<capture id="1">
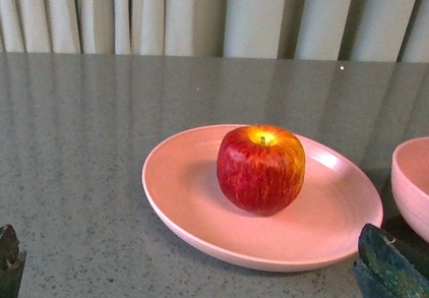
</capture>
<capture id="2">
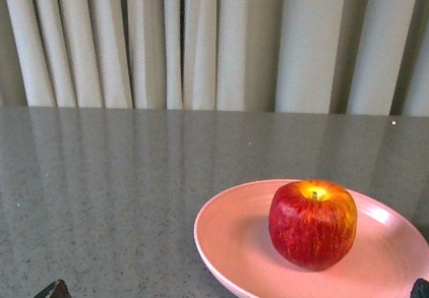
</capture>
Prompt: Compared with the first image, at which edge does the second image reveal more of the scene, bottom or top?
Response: top

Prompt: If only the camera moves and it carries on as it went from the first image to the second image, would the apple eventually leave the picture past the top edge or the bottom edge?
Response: the bottom edge

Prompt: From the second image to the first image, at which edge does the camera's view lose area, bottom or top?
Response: top

